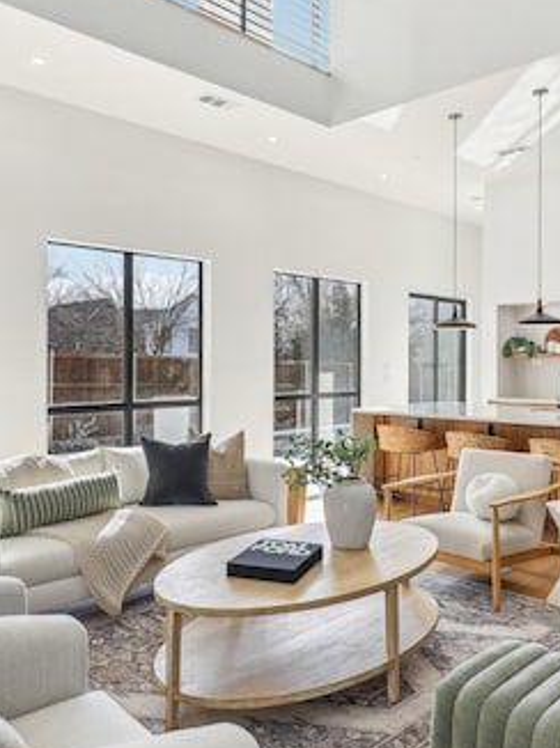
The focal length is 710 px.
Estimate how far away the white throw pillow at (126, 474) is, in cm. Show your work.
Opposite edges: (126, 446), (126, 504)
True span: about 36.2 cm
Apparent span = 504 - 446 = 58 px
Distance = focal length * true span / apparent span = 710 * 36.2 / 58 = 443.1 cm
